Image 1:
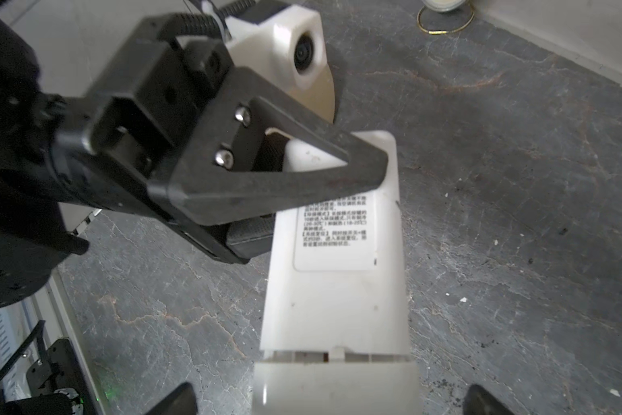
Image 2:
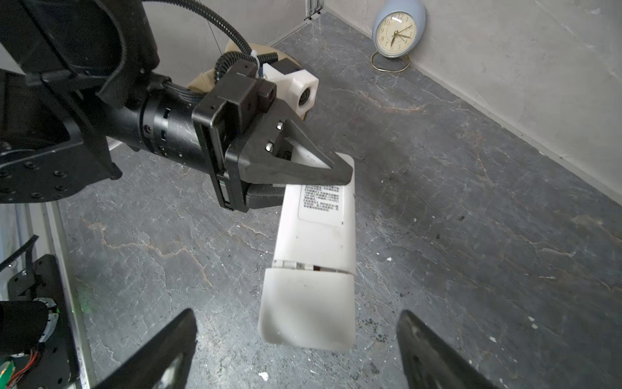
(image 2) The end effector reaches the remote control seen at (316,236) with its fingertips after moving 1.3 cm right, 0.2 cm up and 5.3 cm forward.
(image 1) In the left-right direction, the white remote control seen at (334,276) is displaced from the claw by 0.2 cm right.
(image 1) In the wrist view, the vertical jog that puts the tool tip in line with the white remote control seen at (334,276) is 3.2 cm up.
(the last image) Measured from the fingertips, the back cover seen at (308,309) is 2.7 cm away.
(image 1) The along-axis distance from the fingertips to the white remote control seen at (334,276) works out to 2.2 cm.
